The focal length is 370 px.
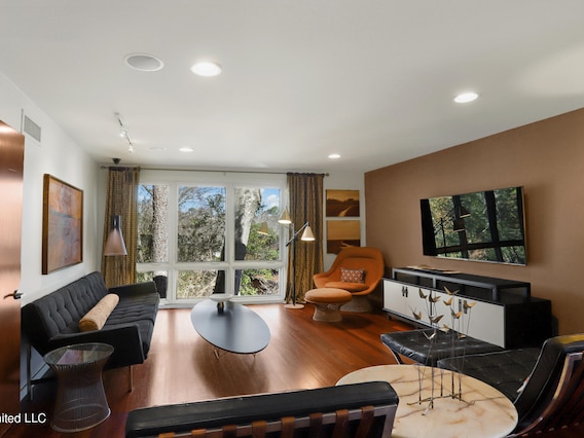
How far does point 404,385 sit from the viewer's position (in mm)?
1826

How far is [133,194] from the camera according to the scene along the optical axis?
5665 millimetres

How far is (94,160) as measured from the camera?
212 inches

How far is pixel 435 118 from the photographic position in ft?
11.5

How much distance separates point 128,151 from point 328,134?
8.91 ft

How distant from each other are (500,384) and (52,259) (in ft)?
12.1

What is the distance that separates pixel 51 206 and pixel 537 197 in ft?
15.2

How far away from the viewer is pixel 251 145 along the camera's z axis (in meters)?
4.54

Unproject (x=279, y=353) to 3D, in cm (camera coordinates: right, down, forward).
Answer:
(-14, 140, 382)

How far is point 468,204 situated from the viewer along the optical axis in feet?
14.3

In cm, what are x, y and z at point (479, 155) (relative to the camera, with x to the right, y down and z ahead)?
(219, -74, 432)

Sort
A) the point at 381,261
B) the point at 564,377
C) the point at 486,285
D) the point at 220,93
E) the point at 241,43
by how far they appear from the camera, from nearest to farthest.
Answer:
the point at 564,377 < the point at 241,43 < the point at 220,93 < the point at 486,285 < the point at 381,261

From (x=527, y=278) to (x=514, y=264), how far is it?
0.17 meters

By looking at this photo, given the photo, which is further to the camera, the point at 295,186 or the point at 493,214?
the point at 295,186

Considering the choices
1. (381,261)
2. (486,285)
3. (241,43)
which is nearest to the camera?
(241,43)

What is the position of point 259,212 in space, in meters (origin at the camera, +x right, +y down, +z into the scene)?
(-0.57, -0.12, 6.44)

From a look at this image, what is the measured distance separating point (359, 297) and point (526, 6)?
15.3ft

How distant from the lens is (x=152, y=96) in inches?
112

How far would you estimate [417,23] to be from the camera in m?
1.87

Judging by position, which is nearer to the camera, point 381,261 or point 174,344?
point 174,344

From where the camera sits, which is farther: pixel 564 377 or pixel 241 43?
pixel 241 43

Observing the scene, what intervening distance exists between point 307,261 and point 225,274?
4.72 feet

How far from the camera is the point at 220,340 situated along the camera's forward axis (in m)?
3.19
